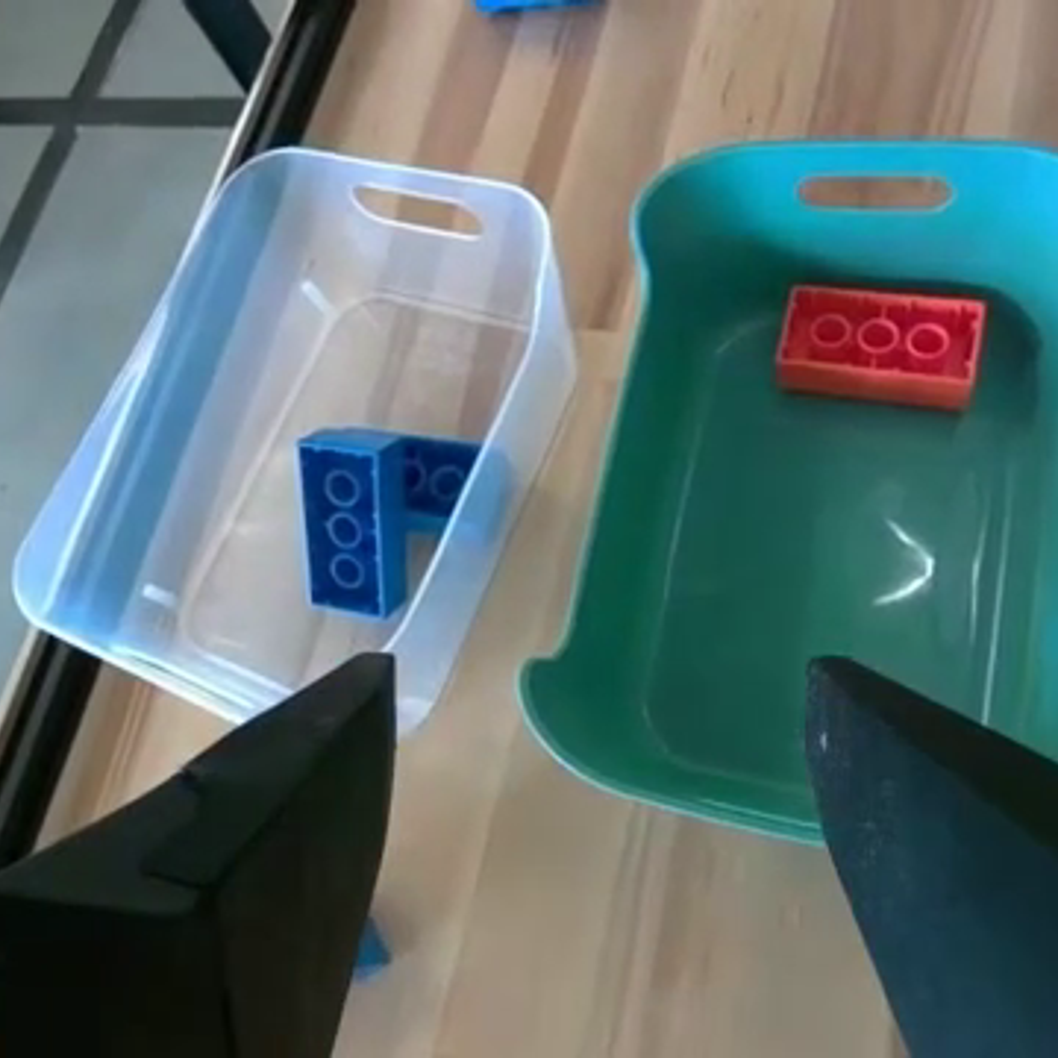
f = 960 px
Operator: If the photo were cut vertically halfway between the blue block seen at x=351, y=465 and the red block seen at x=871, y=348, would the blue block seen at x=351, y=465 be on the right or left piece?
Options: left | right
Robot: left
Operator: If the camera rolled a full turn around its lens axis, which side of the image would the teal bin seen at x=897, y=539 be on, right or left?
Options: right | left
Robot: right
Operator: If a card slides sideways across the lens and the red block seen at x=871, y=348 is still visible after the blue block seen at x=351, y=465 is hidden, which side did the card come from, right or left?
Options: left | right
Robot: left
